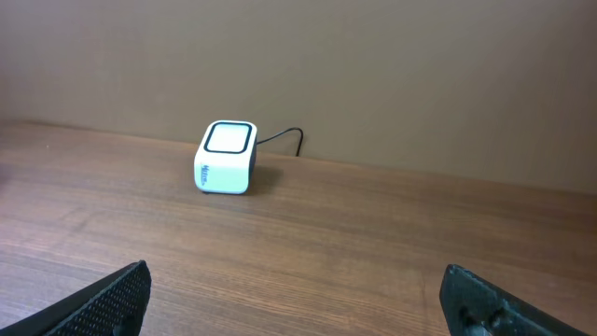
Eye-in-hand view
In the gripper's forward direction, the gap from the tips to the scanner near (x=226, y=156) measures 37.2 cm.
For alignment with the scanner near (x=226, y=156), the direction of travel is left.
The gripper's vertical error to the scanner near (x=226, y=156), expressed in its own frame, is 11.3 cm down.
